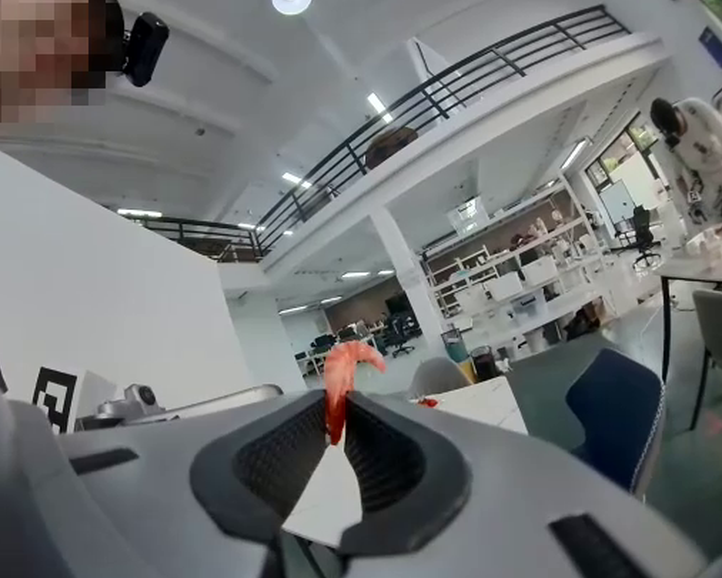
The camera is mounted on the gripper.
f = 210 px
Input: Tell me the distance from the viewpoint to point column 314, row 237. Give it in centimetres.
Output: 311.9 centimetres.
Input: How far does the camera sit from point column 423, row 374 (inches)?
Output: 48.2 inches.
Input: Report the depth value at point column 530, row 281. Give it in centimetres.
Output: 199.7 centimetres.
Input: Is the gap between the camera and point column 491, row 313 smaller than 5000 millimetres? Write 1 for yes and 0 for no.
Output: 1
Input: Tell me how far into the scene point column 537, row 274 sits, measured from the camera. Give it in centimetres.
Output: 191.5 centimetres.
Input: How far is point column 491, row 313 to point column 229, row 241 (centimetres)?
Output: 446.1 centimetres.
